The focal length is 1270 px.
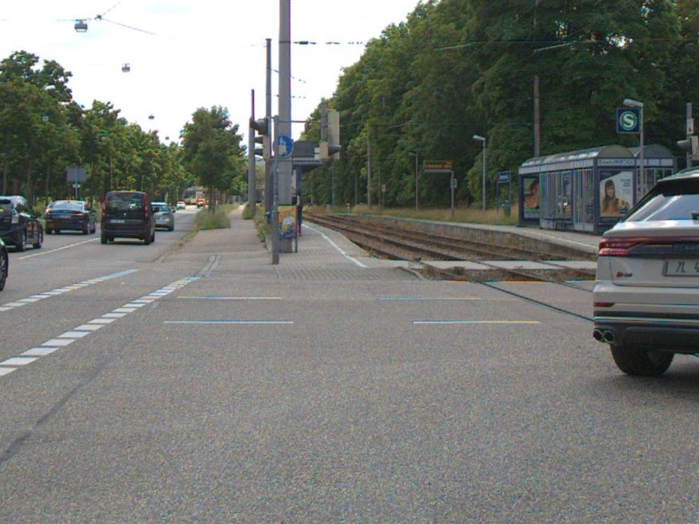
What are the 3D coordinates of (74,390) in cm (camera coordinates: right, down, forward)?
(-208, 92, 960)

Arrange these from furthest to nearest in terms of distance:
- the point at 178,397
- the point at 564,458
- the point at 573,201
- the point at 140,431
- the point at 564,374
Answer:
1. the point at 573,201
2. the point at 564,374
3. the point at 178,397
4. the point at 140,431
5. the point at 564,458

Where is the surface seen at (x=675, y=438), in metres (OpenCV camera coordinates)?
(1.96, 1.00, 7.72)

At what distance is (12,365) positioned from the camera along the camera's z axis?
11.0 m

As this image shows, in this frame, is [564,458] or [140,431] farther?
[140,431]

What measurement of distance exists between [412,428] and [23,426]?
248cm

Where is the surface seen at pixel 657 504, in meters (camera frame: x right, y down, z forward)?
(1.50, 1.12, 6.28)

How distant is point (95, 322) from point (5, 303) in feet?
9.25

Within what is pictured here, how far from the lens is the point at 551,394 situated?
30.9 feet

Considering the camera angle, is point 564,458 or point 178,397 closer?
point 564,458

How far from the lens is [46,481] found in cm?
664

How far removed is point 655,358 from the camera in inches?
409

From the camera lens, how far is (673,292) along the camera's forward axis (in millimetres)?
9097

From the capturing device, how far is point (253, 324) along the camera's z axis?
14.5 m

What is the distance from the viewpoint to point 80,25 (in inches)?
1838

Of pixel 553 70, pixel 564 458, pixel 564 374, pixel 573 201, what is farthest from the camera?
pixel 553 70

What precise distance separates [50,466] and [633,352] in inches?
194

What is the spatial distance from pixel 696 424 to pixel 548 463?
1.56m

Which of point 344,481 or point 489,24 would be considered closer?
point 344,481

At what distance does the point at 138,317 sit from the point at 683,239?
316 inches

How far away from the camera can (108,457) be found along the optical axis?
7.13 m

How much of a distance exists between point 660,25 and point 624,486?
7171 cm

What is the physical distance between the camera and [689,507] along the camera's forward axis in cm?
610
